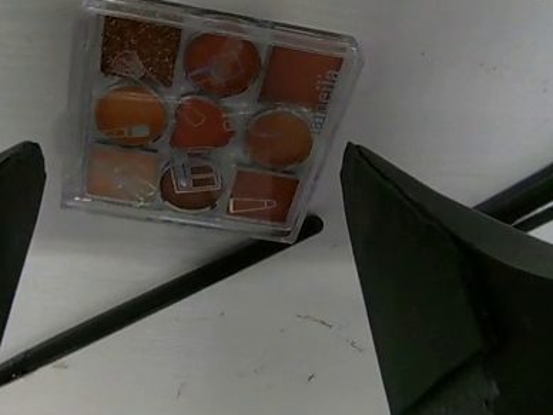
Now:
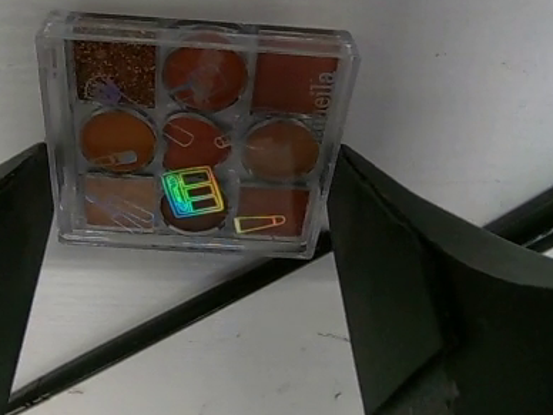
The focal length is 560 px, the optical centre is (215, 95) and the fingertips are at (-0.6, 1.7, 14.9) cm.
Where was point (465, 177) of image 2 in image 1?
[443, 169]
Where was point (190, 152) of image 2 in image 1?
[197, 132]
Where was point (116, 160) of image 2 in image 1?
[129, 132]
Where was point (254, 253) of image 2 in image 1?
[242, 234]
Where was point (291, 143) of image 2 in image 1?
[290, 133]
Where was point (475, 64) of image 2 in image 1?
[459, 65]
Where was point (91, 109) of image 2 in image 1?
[111, 82]
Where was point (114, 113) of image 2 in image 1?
[132, 88]
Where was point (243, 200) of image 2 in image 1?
[238, 183]
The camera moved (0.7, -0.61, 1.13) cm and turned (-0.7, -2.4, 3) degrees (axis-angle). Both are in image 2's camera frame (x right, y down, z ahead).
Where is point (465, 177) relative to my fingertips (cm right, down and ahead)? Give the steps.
In image 1: (443, 169)
Lens distortion: small
Corrected for the turn = (443, 169) rotated by (0.7, 2.4, -3) degrees = (474, 150)
Disparity in y = 150 - 177 = -27 px
Pixels from centre = 150 - 95 = 55 px
Depth = (focal length · move down - pixels from centre · move ahead) / disparity = (560 · (-0.61) - 55 · 1.13) / (-27) = (-341.6 - 62.15) / (-27) = -403.75 / (-27) = 15.0 cm
Right of the camera = (x - centre x) · depth / focal length = (465 - 215) · 15.0 / 560 = 6.7 cm
Down from the camera = (y - centre y) · depth / focal length = (177 - 95) · 15.0 / 560 = 2.2 cm
From the fingertips = (right, down, depth) - fingertips = (6.7, 2.2, 15.0) - (-0.6, 1.7, 14.9) = (7.3, 0.5, 0.1) cm
Between the fingers? no
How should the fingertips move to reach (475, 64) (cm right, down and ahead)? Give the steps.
In image 1: (459, 65)
Lens distortion: small
Corrected for the turn = (459, 65) rotated by (0.7, 2.4, -3) degrees = (486, 44)
Disparity in y = 44 - 64 = -20 px
Pixels from centre = 44 - 95 = -51 px
Depth = (focal length · move down - pixels from centre · move ahead) / disparity = (560 · (-0.61) - (-51) · 1.13) / (-20) = (-341.6 - (-57.63)) / (-20) = -283.97 / (-20) = 14.2 cm
Right of the camera = (x - centre x) · depth / focal length = (475 - 215) · 14.2 / 560 = 6.6 cm
Down from the camera = (y - centre y) · depth / focal length = (64 - 95) · 14.2 / 560 = -0.8 cm
From the fingertips = (right, down, depth) - fingertips = (6.6, -0.8, 14.2) - (-0.6, 1.7, 14.9) = (7.2, -2.5, -0.7) cm
Between the fingers? no
